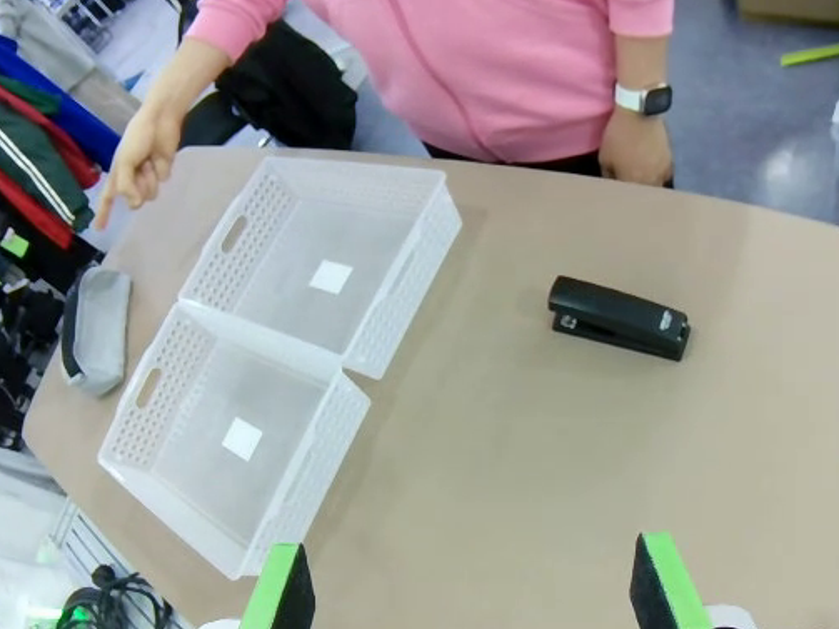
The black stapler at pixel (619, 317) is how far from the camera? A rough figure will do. around 0.47m
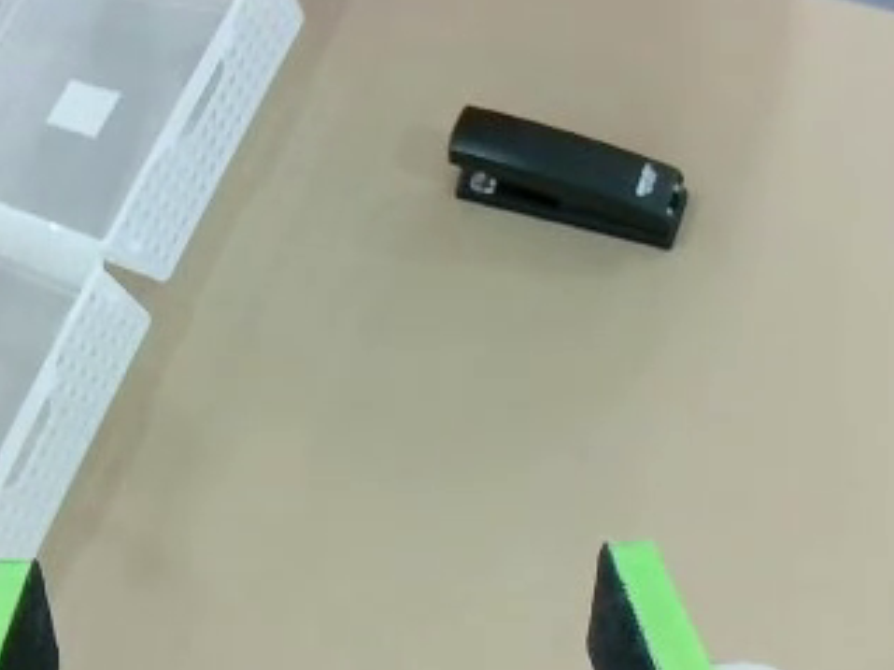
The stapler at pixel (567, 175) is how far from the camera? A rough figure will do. around 0.47m
